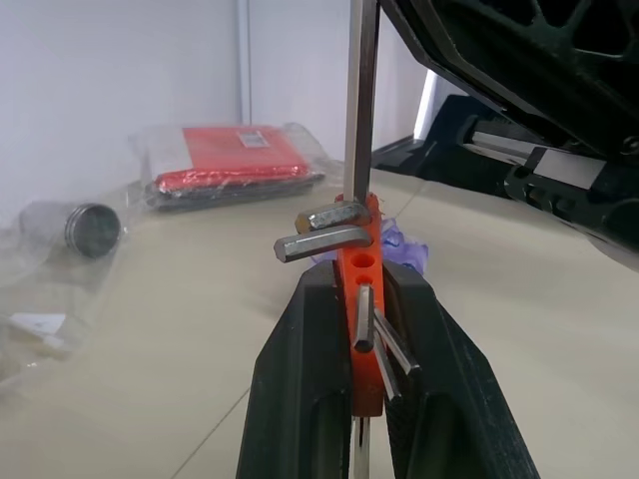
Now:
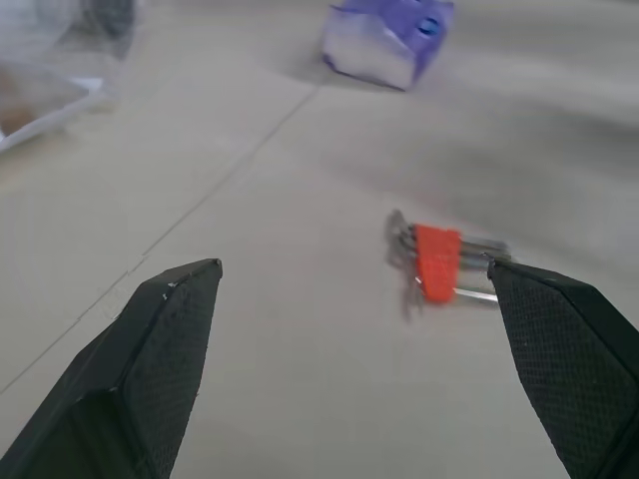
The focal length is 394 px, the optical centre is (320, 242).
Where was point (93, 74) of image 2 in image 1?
[57, 308]
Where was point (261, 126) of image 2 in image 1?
[230, 384]
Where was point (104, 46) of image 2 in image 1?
[79, 272]
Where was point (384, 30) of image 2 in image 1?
hidden
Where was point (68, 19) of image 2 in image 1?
[49, 244]
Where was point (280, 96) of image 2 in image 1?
[255, 341]
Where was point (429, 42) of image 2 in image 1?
hidden
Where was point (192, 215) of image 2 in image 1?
out of view
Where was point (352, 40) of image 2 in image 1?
hidden
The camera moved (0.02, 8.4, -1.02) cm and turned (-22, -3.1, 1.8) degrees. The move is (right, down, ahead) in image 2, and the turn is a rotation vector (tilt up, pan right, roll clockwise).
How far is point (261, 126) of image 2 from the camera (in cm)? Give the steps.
In image 1: (230, 384)
Lens distortion: small
Corrected for the turn = (230, 384) rotated by (22, 3.1, -1.8) degrees = (259, 229)
Parallax in y = 229 - 126 = 103 px
Pixels from centre = 229 - 242 = -13 px
Depth = (focal length · move down - pixels from centre · move ahead) / parallax = (394 · 8.4 - (-13) · (-1.02)) / 103 = (3309.6 - 13.26) / 103 = 3296.34 / 103 = 32.0 cm
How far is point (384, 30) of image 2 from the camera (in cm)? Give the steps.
In image 1: hidden, so can't triangulate
Depth by eye ≈ 32.0 cm
